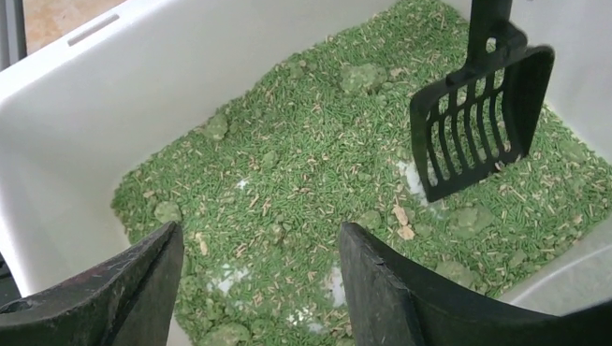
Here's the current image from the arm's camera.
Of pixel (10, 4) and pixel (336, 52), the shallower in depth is pixel (336, 52).
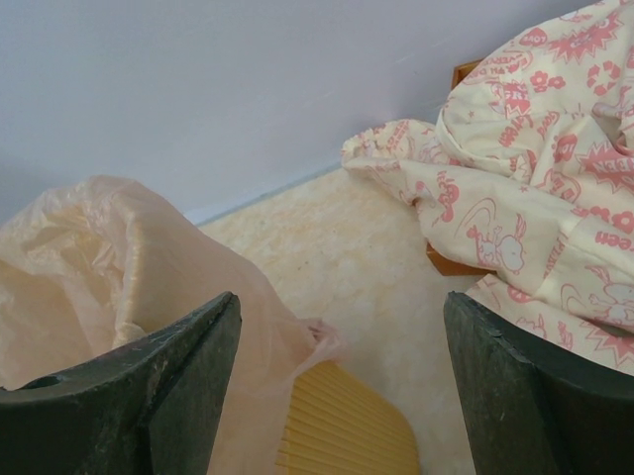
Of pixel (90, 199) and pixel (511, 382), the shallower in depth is pixel (511, 382).
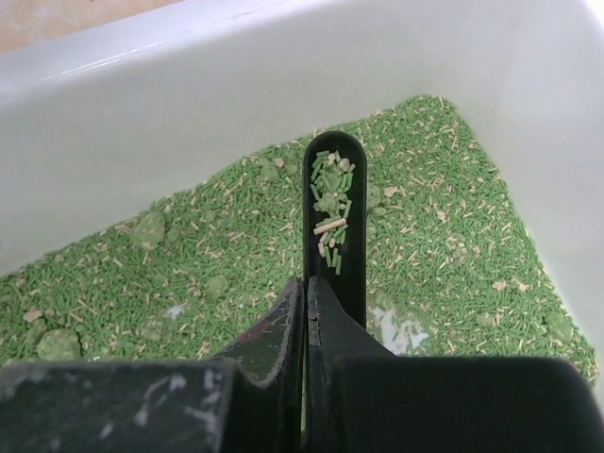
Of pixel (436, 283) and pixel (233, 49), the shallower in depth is pixel (233, 49).
